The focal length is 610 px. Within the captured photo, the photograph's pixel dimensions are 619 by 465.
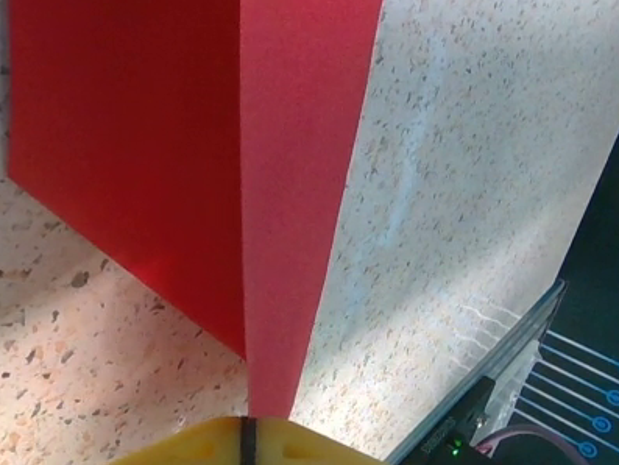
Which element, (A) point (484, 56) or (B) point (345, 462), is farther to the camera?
(A) point (484, 56)

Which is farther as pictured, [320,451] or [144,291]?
[144,291]

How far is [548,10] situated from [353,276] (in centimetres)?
14.4

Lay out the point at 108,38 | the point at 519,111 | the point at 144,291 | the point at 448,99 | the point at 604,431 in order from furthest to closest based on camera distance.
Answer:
the point at 604,431 > the point at 519,111 > the point at 448,99 > the point at 144,291 > the point at 108,38

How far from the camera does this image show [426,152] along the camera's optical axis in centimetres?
21.5

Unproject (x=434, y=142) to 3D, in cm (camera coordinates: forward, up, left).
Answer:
(21.8, 3.1, -4.3)

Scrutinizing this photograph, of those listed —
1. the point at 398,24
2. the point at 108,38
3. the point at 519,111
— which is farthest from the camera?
the point at 519,111

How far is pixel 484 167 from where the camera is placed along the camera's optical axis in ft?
0.911

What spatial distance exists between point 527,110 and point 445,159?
3.33 inches

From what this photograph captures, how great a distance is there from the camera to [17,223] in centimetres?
9.1

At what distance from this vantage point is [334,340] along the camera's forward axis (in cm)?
21.8

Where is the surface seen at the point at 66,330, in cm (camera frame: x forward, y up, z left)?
(10.8, -1.8, 4.5)

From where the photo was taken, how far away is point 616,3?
0.351 metres

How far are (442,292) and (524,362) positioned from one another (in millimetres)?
381

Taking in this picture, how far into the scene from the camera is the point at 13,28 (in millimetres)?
75

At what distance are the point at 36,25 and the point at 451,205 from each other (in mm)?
208

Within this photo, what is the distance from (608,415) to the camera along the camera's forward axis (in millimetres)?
680

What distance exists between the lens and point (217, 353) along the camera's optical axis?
0.513ft

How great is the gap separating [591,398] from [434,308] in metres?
0.470

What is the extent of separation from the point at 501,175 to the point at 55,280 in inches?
9.69

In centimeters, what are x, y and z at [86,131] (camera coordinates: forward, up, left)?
(8.0, 1.4, 3.1)

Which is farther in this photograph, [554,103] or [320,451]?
[554,103]

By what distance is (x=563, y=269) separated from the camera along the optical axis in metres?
0.670
